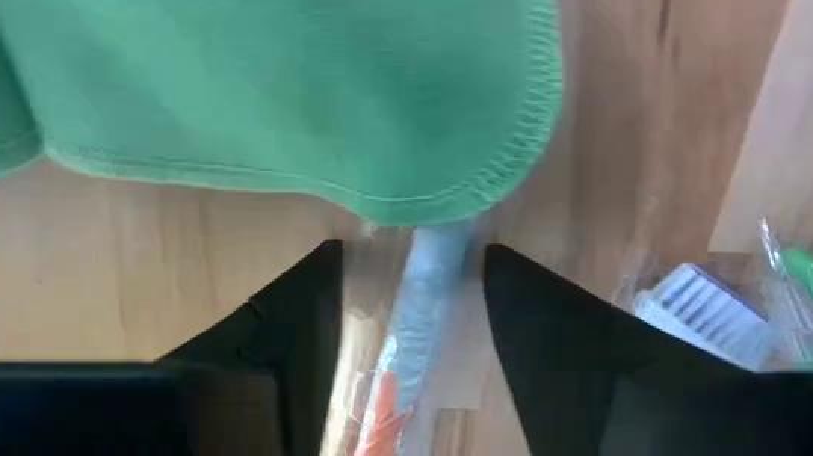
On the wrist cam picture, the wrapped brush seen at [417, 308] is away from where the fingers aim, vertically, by 0.2 inches down.
